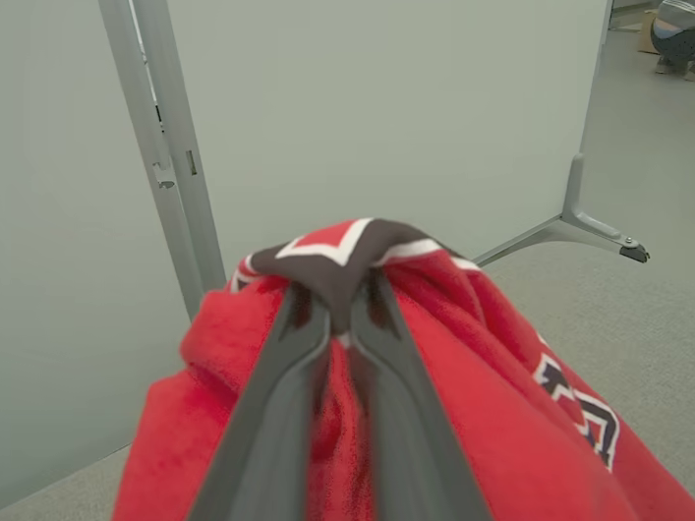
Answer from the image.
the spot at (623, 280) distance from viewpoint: 519 mm
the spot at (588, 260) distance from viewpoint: 555 mm
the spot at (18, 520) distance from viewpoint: 332 mm
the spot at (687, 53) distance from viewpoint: 2056 mm
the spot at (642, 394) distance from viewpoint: 389 mm
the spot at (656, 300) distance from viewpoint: 487 mm
